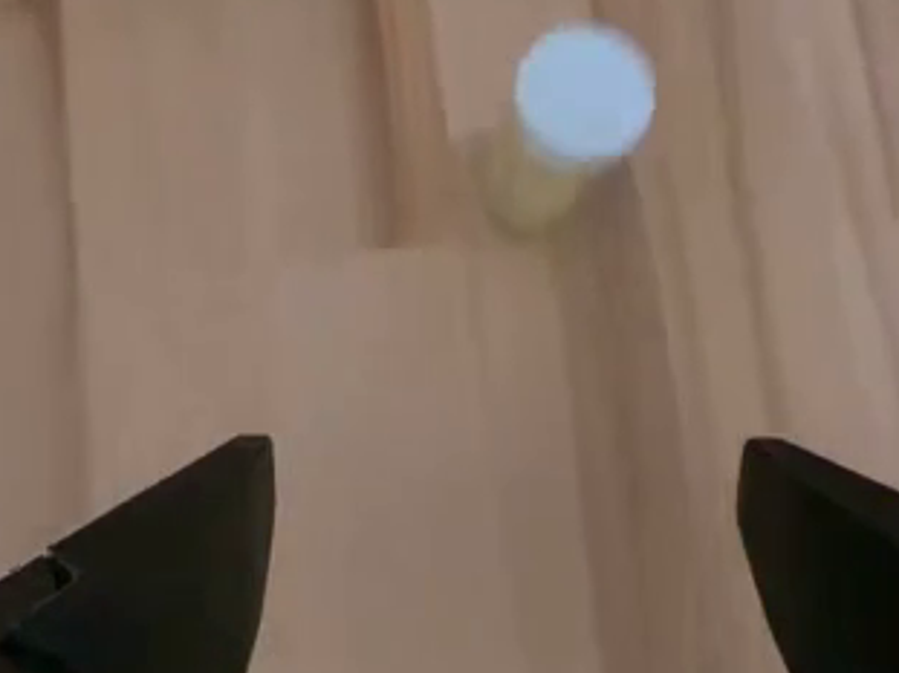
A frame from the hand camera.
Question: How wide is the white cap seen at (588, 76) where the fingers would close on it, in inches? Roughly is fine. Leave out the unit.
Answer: 1

